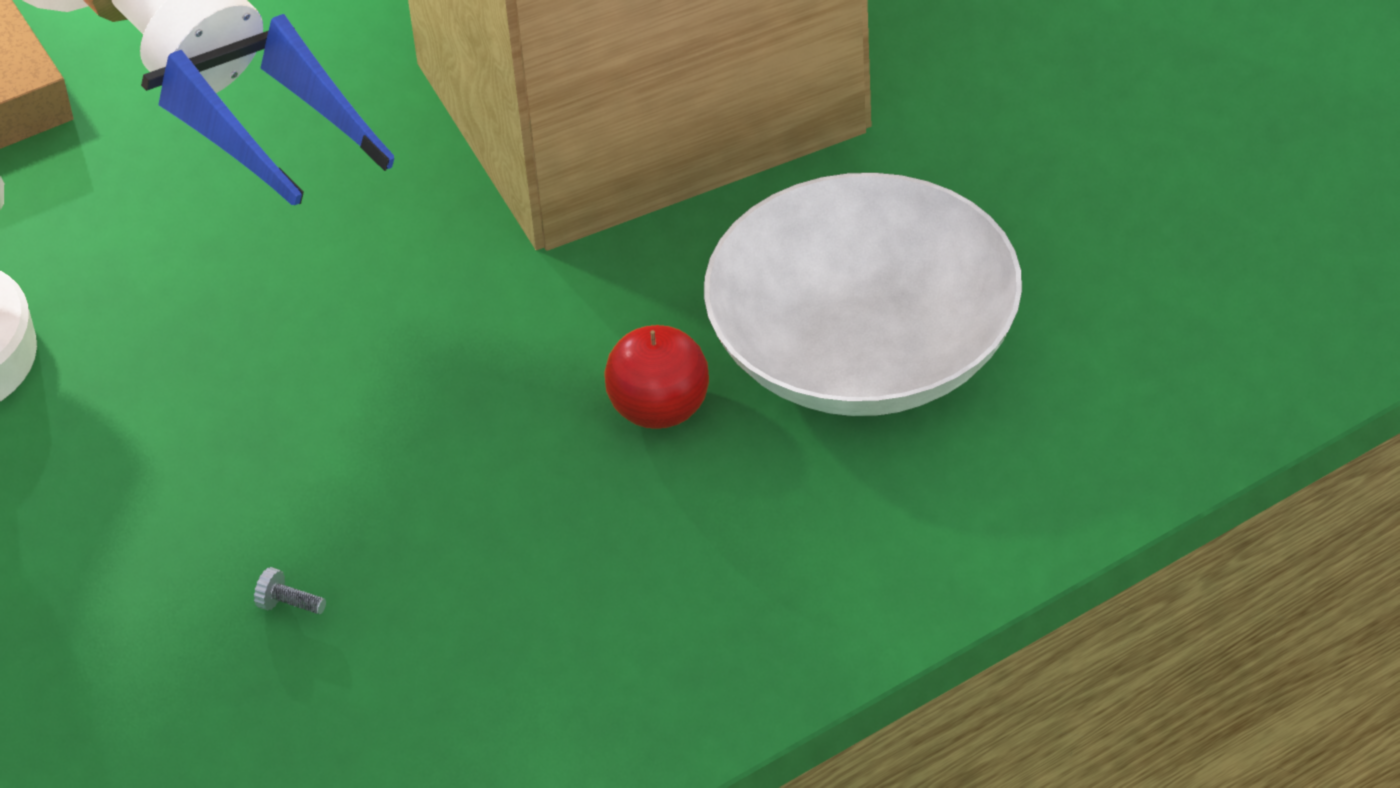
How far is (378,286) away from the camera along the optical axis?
2419 millimetres

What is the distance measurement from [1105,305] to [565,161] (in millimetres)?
339

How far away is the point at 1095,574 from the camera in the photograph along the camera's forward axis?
223.3 centimetres

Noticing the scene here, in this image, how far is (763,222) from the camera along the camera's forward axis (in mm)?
2376

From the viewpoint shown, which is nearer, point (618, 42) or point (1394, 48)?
point (618, 42)

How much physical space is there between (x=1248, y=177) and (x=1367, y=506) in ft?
2.264

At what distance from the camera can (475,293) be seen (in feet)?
7.909

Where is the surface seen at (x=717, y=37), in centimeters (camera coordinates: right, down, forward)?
(1.1, -21.6, 237.2)

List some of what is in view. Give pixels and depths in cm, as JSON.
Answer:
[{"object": "bowl", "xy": [863, 292], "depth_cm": 238.7}]

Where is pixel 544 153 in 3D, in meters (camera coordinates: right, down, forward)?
(-0.094, -0.146, 2.374)

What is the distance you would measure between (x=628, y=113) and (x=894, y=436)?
261 millimetres

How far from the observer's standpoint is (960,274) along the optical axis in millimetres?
2371

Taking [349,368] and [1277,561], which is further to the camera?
[1277,561]

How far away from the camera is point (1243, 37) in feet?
8.294

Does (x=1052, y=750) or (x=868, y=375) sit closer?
(x=868, y=375)

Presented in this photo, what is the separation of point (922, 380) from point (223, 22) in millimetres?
464

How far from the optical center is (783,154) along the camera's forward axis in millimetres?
2468

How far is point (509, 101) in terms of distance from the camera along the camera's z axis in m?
2.359
